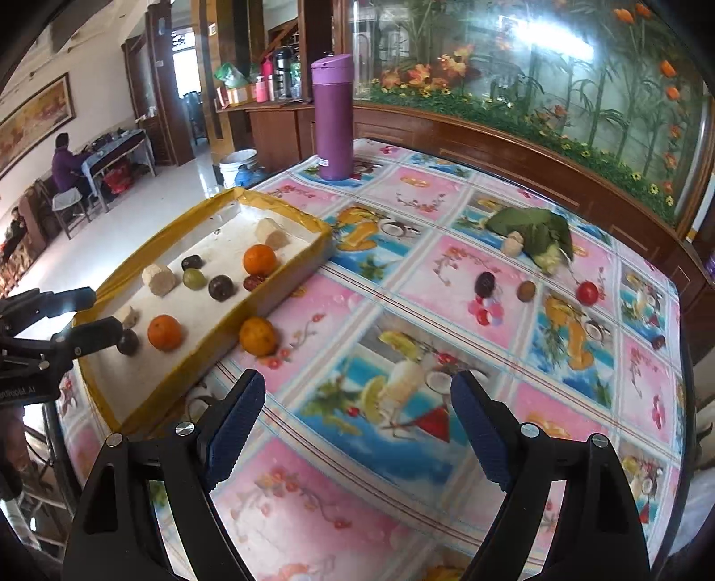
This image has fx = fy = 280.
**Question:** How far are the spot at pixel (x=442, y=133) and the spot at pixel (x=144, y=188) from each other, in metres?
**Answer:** 3.346 m

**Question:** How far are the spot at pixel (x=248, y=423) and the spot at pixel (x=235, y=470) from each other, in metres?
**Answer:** 0.117 m

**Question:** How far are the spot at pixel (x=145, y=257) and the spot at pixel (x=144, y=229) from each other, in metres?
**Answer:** 2.247 m

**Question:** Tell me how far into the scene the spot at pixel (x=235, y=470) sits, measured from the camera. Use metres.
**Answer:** 0.159 m

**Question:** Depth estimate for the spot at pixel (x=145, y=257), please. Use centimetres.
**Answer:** 27.0 cm

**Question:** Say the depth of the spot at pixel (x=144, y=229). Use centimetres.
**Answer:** 180.2 cm

